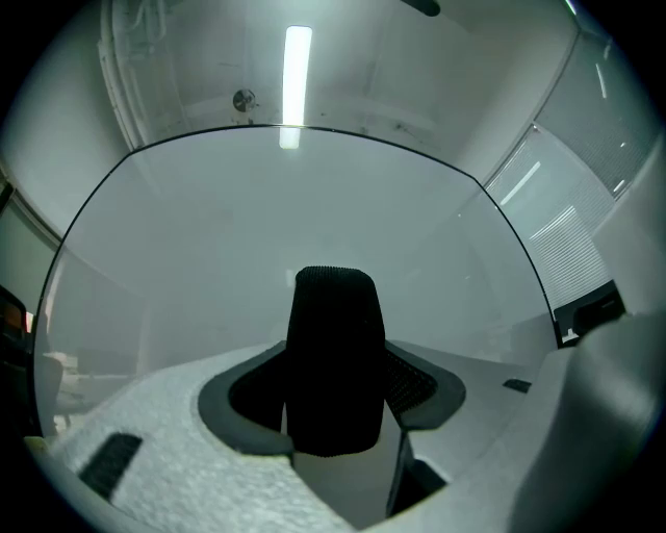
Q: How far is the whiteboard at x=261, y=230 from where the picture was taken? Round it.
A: 14 cm
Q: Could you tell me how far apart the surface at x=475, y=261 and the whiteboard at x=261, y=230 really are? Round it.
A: 30 cm
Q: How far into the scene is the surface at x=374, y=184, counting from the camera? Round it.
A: 22 cm
